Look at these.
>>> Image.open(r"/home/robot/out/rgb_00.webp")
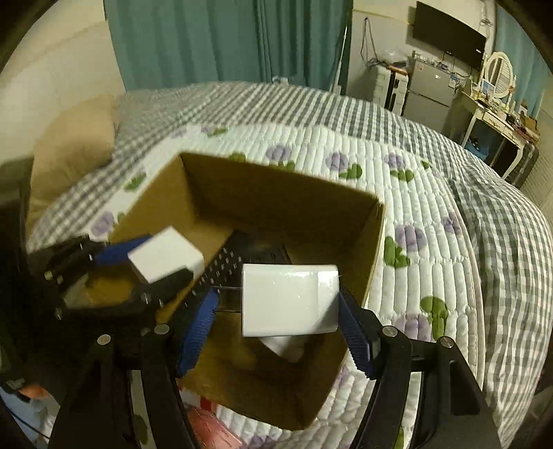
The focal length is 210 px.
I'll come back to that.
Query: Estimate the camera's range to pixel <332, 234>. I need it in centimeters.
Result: Roughly 22.6cm
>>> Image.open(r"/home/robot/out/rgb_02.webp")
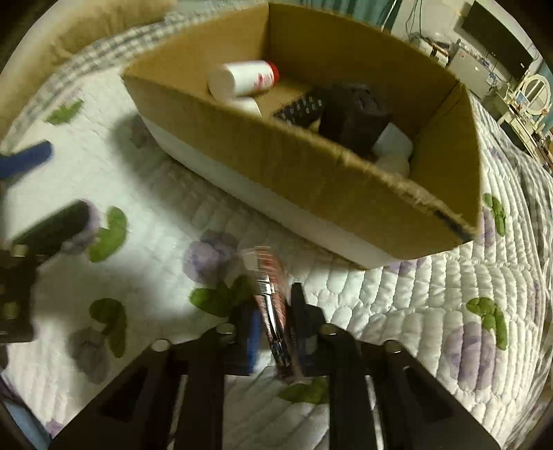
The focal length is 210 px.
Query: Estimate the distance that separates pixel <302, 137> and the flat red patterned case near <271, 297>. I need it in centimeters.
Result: Roughly 7.4cm
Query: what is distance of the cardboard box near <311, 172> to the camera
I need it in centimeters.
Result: Roughly 8.5cm
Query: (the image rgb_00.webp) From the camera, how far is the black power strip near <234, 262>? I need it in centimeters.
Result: Roughly 23.7cm
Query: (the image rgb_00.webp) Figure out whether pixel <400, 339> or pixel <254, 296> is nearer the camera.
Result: Pixel <400, 339>
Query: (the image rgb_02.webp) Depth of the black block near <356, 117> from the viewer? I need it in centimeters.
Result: Roughly 13.6cm
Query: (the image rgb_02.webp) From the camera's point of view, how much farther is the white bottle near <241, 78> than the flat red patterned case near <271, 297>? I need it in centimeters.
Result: Roughly 5.5cm
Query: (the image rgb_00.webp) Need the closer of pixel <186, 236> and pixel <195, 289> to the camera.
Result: Pixel <195, 289>
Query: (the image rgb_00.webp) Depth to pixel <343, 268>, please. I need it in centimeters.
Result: Roughly 22.6cm
